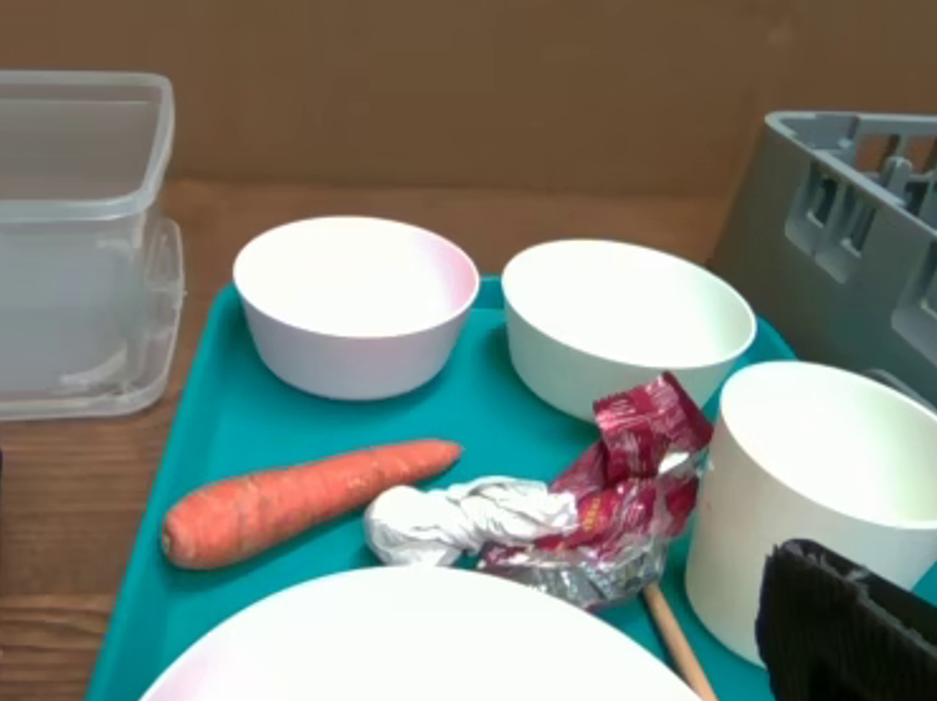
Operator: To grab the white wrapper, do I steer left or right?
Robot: right
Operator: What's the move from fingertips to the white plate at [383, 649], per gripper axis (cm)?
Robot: 0.4 cm right, then 14.9 cm down, then 11.3 cm forward
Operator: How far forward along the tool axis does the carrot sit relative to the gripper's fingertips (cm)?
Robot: approximately 15.8 cm
